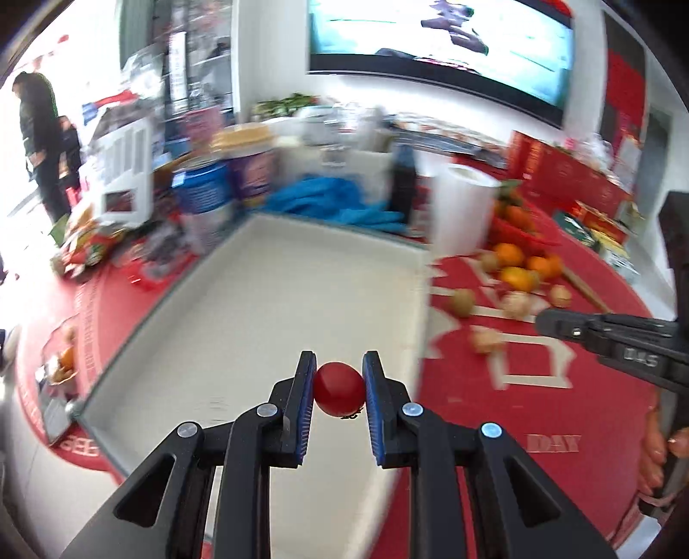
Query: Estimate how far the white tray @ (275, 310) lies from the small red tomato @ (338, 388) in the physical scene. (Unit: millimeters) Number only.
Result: 137
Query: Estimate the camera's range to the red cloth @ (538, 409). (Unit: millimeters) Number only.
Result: 154
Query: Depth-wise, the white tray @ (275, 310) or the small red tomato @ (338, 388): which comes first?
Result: small red tomato
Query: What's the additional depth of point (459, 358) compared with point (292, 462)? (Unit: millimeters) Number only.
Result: 132
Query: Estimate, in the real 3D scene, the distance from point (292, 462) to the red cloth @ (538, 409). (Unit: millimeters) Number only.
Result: 204
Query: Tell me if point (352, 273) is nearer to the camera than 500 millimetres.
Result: yes
